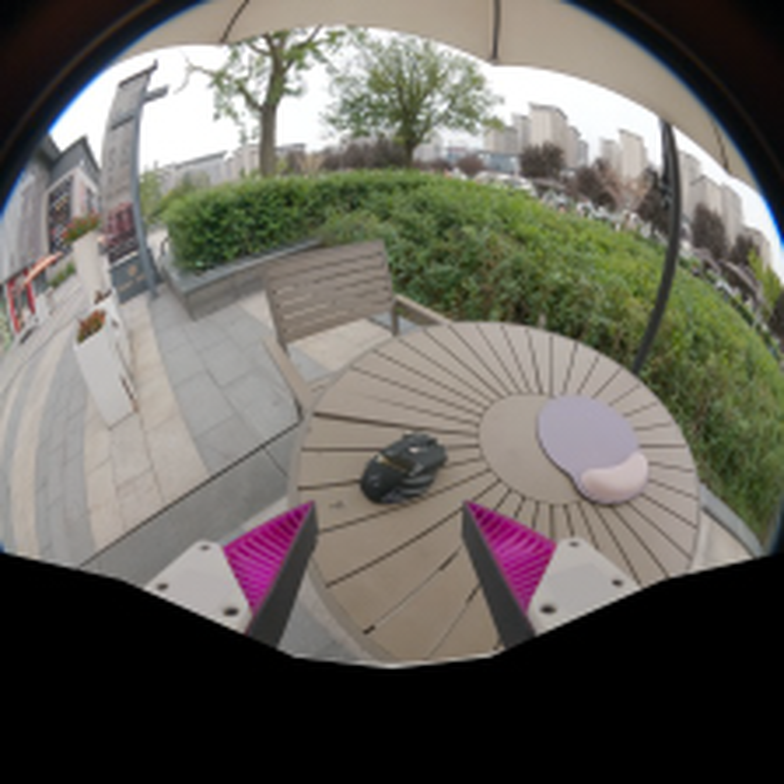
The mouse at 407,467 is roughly 11.1 cm across.
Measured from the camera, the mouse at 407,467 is 39.2 cm away.
